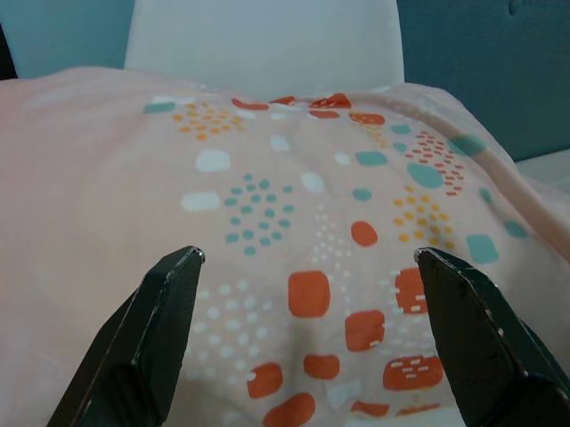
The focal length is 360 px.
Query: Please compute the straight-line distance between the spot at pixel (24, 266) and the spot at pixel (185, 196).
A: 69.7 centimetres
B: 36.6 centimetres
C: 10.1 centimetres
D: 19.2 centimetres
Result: C
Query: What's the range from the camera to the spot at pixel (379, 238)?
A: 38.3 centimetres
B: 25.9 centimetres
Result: B
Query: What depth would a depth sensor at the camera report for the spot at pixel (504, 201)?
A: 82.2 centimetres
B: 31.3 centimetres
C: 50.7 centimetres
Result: B
